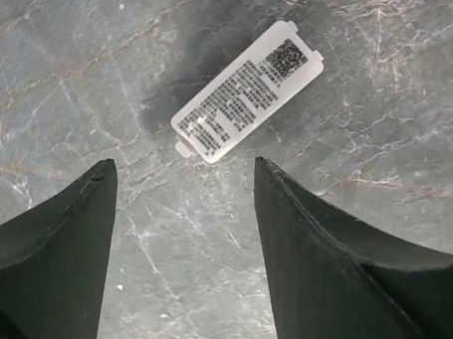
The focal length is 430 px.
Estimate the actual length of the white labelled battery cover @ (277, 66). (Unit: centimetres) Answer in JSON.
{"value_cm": 6}

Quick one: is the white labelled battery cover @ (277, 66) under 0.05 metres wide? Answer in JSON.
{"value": true}

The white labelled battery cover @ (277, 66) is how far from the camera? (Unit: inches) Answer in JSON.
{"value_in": 6}

